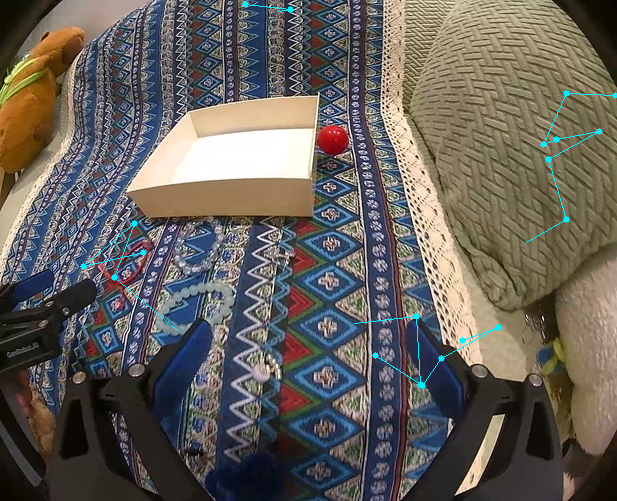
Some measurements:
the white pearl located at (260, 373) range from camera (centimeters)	15.1
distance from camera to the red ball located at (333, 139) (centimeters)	22.3
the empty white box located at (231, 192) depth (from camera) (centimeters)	19.8
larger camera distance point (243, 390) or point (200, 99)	point (200, 99)
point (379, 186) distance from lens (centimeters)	23.9
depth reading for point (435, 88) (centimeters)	19.8
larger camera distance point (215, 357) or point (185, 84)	point (185, 84)
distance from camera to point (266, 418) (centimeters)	13.4
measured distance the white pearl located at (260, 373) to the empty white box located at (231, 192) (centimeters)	15.0
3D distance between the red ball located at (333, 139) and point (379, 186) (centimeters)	7.0
